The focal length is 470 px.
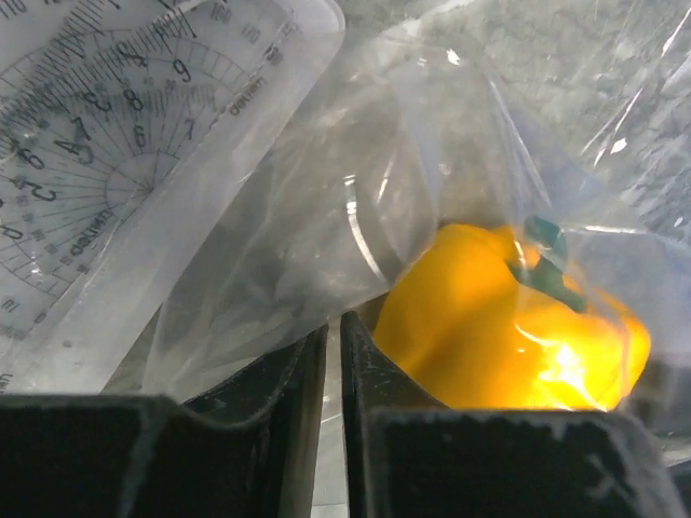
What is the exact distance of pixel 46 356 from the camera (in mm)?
108

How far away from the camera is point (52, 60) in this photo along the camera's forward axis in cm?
7.6

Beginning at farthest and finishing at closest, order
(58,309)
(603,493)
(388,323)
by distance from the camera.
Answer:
(388,323) → (58,309) → (603,493)

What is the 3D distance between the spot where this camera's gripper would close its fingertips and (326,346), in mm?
43

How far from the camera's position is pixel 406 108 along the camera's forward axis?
0.120m

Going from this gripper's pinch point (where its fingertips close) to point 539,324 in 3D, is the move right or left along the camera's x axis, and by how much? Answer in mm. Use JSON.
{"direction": "right", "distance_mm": 53}

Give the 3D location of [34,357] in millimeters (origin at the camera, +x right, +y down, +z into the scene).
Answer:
(-72, 23, 107)

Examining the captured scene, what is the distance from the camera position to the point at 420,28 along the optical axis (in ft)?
0.356

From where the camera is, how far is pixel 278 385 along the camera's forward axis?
0.276 ft

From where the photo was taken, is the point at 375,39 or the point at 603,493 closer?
the point at 603,493

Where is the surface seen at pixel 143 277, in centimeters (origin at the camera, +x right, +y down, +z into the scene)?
(-4.7, 0.4, 11.0)

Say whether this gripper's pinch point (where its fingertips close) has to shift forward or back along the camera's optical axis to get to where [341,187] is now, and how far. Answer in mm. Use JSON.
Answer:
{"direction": "back", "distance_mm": 24}

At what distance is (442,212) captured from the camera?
0.493 feet

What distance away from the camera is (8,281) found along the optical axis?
0.093 m

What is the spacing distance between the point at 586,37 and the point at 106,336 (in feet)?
0.515

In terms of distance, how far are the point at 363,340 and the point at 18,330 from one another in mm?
76

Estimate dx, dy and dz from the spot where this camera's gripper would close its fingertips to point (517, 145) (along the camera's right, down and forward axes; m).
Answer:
(0.060, -0.055, 0.001)

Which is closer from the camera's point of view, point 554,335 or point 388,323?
point 554,335

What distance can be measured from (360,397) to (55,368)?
80mm

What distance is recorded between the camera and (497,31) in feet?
0.392

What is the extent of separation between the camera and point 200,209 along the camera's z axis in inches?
4.20

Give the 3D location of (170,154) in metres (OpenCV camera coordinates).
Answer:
(-0.036, -0.021, 0.095)

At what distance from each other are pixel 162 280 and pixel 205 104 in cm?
4.4

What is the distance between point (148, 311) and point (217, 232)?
27 millimetres

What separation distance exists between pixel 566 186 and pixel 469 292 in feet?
0.284

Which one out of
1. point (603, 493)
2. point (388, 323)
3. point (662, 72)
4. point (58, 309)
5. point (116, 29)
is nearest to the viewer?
point (603, 493)
